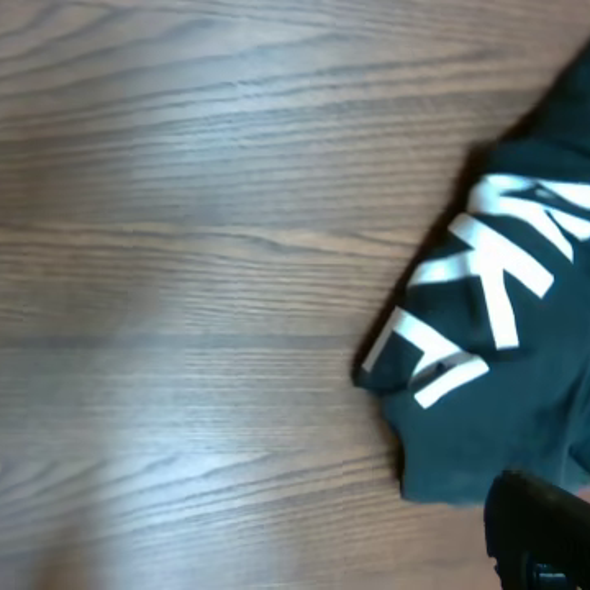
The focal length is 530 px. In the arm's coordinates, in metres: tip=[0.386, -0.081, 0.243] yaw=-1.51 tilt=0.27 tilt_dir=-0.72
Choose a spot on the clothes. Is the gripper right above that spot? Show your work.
Clothes: pixel (549, 295)
Spot straight below the gripper: (162, 245)
Offset right in the picture ≈ 0.230 m
Offset up in the picture ≈ -0.024 m
Picture right, in the arm's axes = (cos(yaw), sin(yaw)) = (cos(-1.51), sin(-1.51)) = (0.061, -0.998)
Picture up, in the arm's axes = (-sin(yaw), cos(yaw)) = (0.998, 0.061)
Move = offset right · picture right + offset up · picture up = 0.230 · (0.061, -0.998) + (-0.024) · (0.998, 0.061) = (-0.010, -0.231) m
Target = tip + move = (0.386, -0.081) + (-0.010, -0.231) = (0.376, -0.312) m
Length of the move = √((-0.010)² + (-0.231)²) = 0.231 m
Lined up (within 0.02 m)? 0.231 ≥ 0.02, so no
